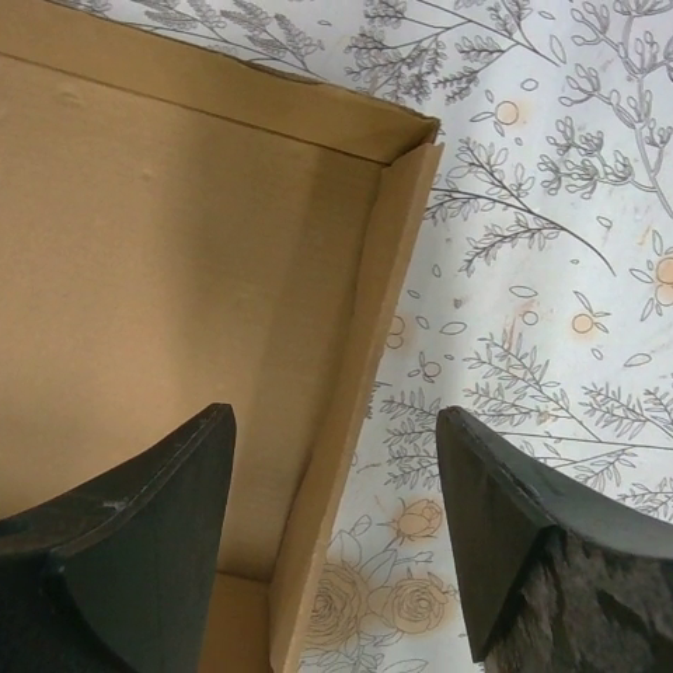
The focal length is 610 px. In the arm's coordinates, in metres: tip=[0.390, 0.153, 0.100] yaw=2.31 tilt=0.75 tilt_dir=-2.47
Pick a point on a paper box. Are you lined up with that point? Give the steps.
Paper box: at (77, 225)
Going straight down, the gripper lands at: (324, 359)
Gap right in the picture ≈ -0.095 m
Gap up in the picture ≈ 0.054 m
Picture right, in the arm's axes = (cos(yaw), sin(yaw)) = (cos(2.31), sin(2.31)) = (-0.674, 0.739)
Picture up, in the arm's axes = (-sin(yaw), cos(yaw)) = (-0.739, -0.674)
Move = gap right × picture right + gap up × picture up = -0.095 × (-0.674, 0.739) + 0.054 × (-0.739, -0.674) = (0.024, -0.107) m
Target = tip + move = (0.390, 0.153) + (0.024, -0.107) = (0.414, 0.046) m
Distance to move = √(0.024² + (-0.107)²) = 0.110 m
Lined up (within 0.02 m)? 0.110 ≥ 0.02, so no
